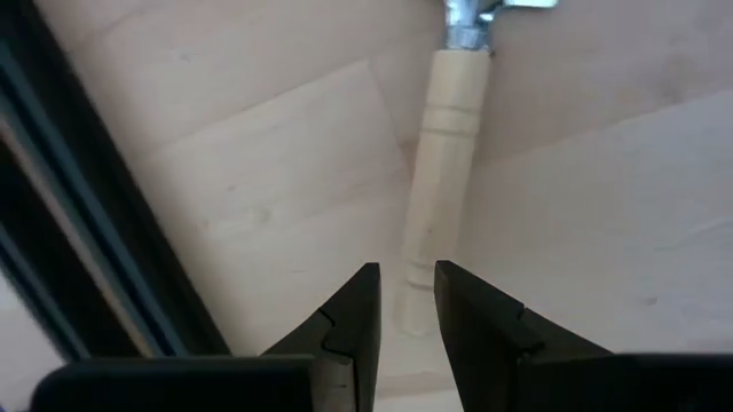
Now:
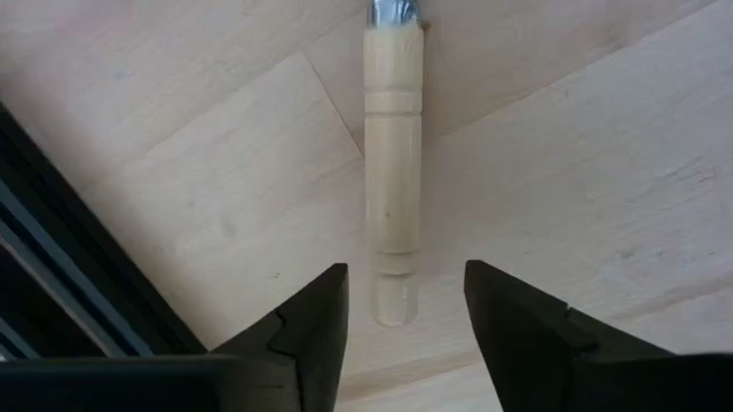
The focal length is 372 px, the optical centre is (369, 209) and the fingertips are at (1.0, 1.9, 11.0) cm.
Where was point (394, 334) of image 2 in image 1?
[416, 344]
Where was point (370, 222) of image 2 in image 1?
[408, 232]
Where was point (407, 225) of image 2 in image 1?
[443, 240]
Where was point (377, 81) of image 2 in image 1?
[439, 100]
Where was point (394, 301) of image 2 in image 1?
[418, 311]
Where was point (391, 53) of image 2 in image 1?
[457, 75]
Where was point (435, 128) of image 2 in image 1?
[486, 152]
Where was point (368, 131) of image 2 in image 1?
[422, 145]
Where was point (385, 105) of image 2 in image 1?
[443, 124]
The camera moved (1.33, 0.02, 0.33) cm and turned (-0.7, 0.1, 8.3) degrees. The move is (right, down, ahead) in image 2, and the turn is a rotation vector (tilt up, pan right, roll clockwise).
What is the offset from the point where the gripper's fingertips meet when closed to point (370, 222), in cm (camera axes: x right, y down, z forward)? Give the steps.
Same point in image 1: (408, 232)
Lens distortion: small
With the camera's turn undone = (408, 232) rotated by (0.7, -0.1, -8.3) degrees = (410, 222)
Shift in x = 410 - 370 = 40 px
Pixels from centre = 410 - 369 = 41 px
Depth = (focal length · move right - pixels from centre · move ahead) / shift = (372 · 1.33 - 41 · 0.33) / 40 = (494.76 - 13.53) / 40 = 481.23 / 40 = 12.0 cm
Right of the camera = (x - centre x) · depth / focal length = (370 - 369) · 12.0 / 372 = 0.0 cm
Down from the camera = (y - centre y) · depth / focal length = (222 - 209) · 12.0 / 372 = 0.4 cm
Offset = (right, down, depth) - fingertips = (0.0, 0.4, 12.0) - (1.0, 1.9, 11.0) = (-1.0, -1.5, 1.0) cm
Is that point where the fingertips would close? no
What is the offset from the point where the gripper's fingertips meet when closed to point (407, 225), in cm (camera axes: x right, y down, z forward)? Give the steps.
Same point in image 1: (443, 240)
Lens distortion: small
With the camera's turn undone = (443, 240) rotated by (0.7, -0.1, -8.3) degrees = (446, 224)
Shift in x = 446 - 407 = 39 px
Pixels from centre = 446 - 369 = 77 px
Depth = (focal length · move right - pixels from centre · move ahead) / shift = (372 · 1.33 - 77 · 0.33) / 39 = (494.76 - 25.41) / 39 = 469.35 / 39 = 12.0 cm
Right of the camera = (x - centre x) · depth / focal length = (407 - 369) · 12.0 / 372 = 1.2 cm
Down from the camera = (y - centre y) · depth / focal length = (225 - 209) · 12.0 / 372 = 0.5 cm
Offset = (right, down, depth) - fingertips = (1.2, 0.5, 12.0) - (1.0, 1.9, 11.0) = (0.2, -1.4, 1.0) cm
Is that point where the fingertips would close? no
